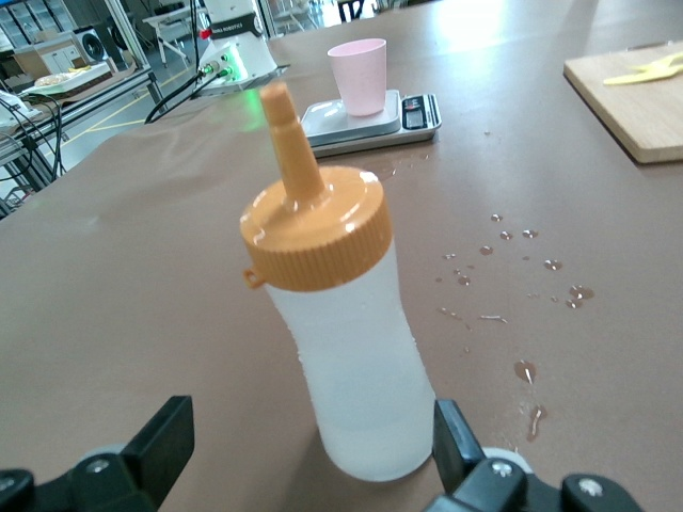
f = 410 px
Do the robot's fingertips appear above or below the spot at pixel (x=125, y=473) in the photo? Above.
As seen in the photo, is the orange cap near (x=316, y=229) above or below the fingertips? Above.
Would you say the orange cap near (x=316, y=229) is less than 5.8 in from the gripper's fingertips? Yes.
